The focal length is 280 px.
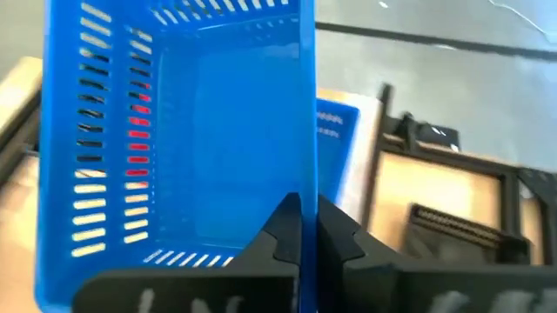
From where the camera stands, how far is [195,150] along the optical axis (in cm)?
18.2

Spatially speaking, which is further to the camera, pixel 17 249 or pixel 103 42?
pixel 17 249

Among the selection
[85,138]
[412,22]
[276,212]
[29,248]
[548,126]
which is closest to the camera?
[276,212]

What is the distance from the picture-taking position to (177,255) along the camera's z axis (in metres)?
0.17

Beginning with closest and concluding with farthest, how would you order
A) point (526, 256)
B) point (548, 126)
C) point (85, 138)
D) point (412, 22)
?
point (85, 138) → point (526, 256) → point (548, 126) → point (412, 22)

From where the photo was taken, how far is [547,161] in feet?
3.88

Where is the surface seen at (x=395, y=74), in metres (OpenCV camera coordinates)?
(0.612, -0.418, 1.448)

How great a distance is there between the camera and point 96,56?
15.7 centimetres

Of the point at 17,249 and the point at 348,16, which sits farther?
the point at 348,16

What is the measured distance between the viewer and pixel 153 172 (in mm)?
186

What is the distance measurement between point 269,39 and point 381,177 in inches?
14.22

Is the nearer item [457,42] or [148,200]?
[148,200]

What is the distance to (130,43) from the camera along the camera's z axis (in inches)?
7.19

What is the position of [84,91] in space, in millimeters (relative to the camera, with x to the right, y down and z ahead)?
(-101, -33, 147)

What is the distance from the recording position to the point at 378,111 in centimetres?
34.4

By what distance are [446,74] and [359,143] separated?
4.506 ft

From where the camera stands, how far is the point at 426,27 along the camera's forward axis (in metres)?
1.56

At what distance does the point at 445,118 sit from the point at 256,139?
4.602 ft

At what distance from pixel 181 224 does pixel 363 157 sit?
0.23 metres

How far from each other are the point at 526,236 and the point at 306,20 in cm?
51.2

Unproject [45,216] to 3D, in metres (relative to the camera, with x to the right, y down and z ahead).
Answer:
(-0.107, 0.028, 0.129)

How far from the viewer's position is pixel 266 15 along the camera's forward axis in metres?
0.17

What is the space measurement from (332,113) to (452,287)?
28.9cm
